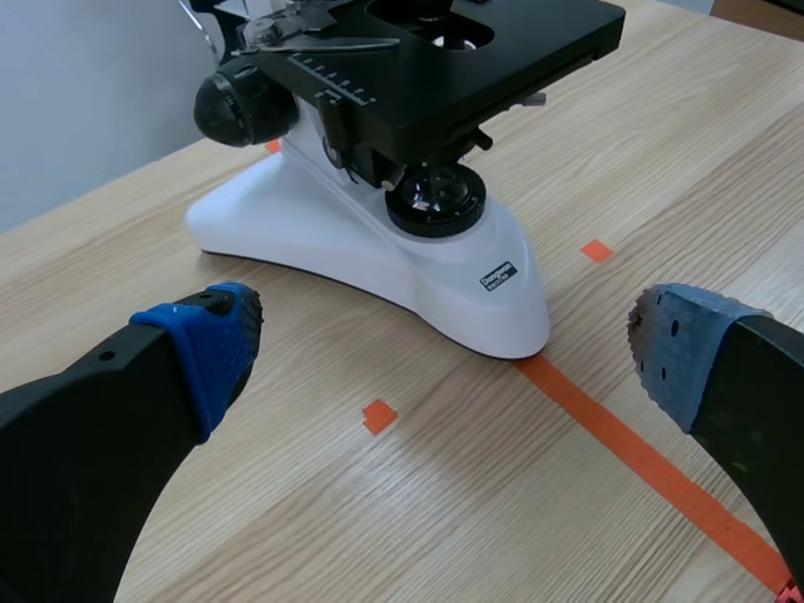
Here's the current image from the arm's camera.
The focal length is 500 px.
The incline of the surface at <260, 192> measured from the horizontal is 22 deg.
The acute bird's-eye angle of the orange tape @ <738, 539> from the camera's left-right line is 52 deg.
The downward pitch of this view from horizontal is 51 deg.
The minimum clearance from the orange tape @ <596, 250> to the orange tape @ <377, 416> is 0.20 m.
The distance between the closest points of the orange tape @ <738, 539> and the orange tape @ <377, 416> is 0.09 m.
